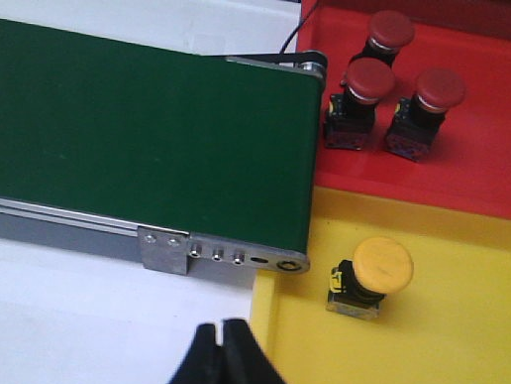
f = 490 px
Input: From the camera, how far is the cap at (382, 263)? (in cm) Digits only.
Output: 30.2
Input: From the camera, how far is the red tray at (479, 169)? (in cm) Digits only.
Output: 43.3
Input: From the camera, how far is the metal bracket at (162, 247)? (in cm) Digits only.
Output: 33.0
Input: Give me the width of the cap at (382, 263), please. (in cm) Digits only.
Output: 3.7
